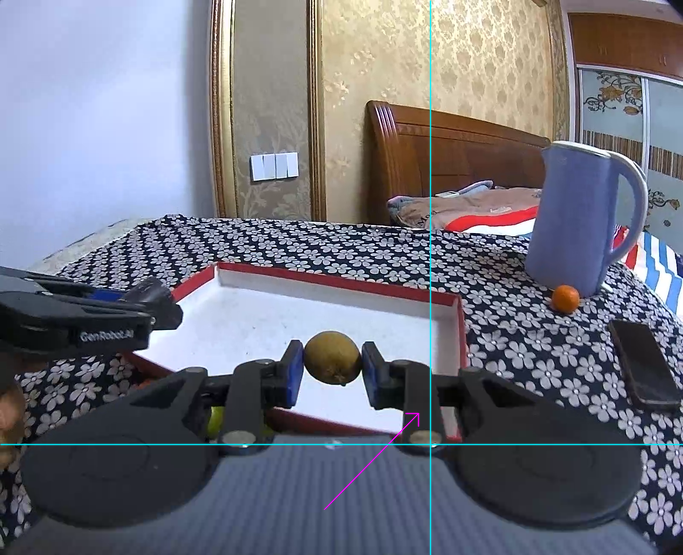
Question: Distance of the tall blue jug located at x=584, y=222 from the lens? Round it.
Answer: 37 cm

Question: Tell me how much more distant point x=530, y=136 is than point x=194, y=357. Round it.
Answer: 151 cm

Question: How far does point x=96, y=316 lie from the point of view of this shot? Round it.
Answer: 11 cm

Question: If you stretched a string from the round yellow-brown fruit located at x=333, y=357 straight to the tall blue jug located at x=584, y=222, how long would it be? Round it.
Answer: 46 cm

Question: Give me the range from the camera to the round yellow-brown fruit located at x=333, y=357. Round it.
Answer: 13 cm

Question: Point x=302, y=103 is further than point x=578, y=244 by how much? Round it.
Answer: 67 cm

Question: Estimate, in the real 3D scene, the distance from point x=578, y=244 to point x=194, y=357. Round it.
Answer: 54 cm

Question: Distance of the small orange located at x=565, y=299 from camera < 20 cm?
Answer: No

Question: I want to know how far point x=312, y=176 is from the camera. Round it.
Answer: 118 cm

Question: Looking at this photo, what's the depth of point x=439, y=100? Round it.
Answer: 140 cm

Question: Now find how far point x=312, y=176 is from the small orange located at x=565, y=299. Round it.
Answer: 100 cm

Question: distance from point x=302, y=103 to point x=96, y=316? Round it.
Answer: 114 cm

